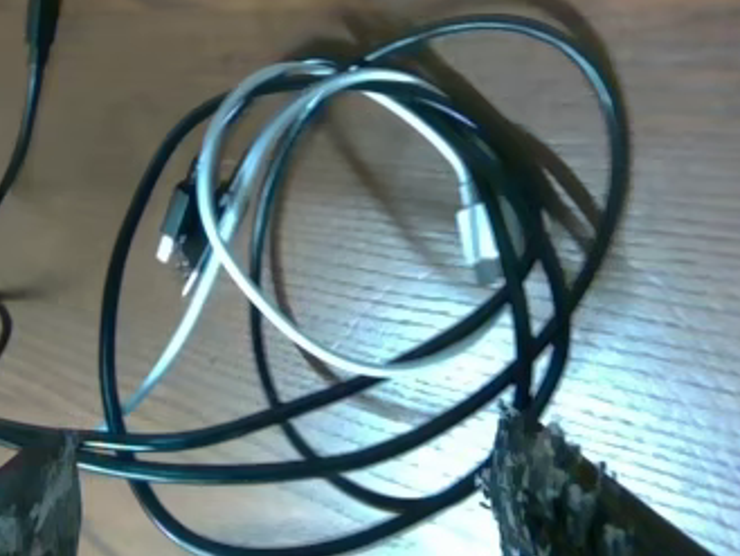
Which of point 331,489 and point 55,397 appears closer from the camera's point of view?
point 331,489

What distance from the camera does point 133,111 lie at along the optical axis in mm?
269

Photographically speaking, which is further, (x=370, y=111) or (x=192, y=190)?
(x=192, y=190)

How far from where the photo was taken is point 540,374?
228 mm

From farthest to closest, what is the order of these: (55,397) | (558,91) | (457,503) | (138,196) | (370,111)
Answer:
(55,397), (138,196), (457,503), (370,111), (558,91)

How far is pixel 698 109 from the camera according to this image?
0.641 ft

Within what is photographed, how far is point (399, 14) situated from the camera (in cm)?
21.9

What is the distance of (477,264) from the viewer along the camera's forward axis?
0.745 ft

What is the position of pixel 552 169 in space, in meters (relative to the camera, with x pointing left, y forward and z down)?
(-0.050, 0.213, -0.031)

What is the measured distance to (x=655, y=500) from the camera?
225mm

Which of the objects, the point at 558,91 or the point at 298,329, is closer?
the point at 558,91

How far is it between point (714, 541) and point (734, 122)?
11.5 cm

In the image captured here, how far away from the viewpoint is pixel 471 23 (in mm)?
208

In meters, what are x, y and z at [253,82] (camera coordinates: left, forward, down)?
(0.038, 0.231, -0.063)

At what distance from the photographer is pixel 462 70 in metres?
0.216

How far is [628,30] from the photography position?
0.197 m

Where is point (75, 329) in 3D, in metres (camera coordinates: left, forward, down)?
(0.130, 0.310, 0.023)

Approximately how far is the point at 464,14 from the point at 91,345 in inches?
8.12

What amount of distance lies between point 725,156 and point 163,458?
0.234 meters

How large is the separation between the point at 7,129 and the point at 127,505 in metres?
0.176

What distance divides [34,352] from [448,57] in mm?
233

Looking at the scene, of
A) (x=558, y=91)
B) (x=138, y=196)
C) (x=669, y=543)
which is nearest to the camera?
(x=669, y=543)

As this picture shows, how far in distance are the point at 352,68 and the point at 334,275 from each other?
7.0 cm
